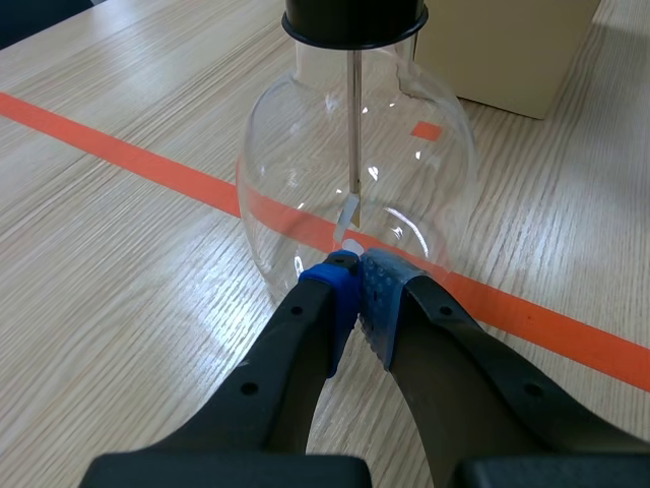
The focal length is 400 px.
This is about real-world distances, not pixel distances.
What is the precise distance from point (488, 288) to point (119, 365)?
170mm

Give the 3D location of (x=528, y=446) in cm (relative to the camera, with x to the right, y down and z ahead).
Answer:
(3.0, 2.9, 5.9)

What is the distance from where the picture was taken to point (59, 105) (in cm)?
30.1

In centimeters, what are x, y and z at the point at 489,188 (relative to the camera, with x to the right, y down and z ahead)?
(9.3, -3.7, 23.0)

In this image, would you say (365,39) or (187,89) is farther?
(187,89)

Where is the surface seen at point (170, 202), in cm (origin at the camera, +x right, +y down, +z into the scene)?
(-9.2, -2.8, 23.1)

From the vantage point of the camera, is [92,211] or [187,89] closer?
[92,211]

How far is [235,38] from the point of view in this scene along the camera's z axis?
0.36m

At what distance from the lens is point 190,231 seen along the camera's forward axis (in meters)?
0.22

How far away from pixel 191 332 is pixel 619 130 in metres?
0.29

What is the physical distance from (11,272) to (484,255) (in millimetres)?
243

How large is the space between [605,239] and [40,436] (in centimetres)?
27.3

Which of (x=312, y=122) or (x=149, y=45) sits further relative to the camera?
(x=149, y=45)

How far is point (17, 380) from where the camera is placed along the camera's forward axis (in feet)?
0.55

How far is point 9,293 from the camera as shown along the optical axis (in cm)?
19.7

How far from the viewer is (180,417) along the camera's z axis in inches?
6.20

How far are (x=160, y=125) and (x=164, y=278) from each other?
0.441 ft

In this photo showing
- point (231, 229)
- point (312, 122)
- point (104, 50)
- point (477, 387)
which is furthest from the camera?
point (104, 50)

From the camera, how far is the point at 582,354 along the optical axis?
16.7 centimetres

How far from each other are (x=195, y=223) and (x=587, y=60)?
324 mm

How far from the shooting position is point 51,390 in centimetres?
16.6

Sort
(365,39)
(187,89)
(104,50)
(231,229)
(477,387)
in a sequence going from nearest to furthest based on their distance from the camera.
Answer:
(477,387), (365,39), (231,229), (187,89), (104,50)

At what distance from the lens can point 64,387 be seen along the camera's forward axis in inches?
6.55
